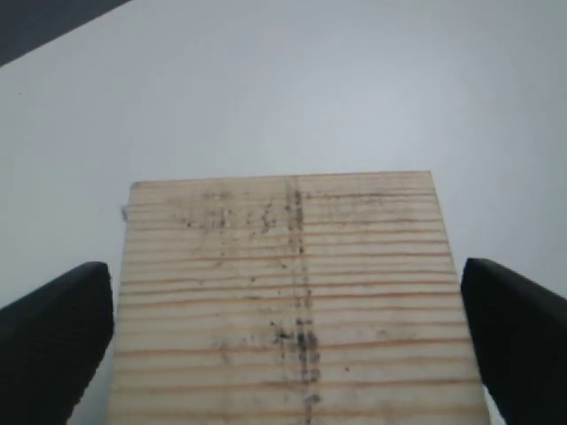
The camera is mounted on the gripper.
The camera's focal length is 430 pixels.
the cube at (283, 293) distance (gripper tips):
2.0 centimeters
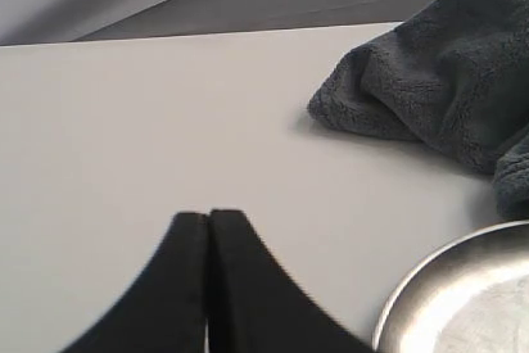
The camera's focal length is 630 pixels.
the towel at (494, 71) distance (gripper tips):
36.7 centimeters
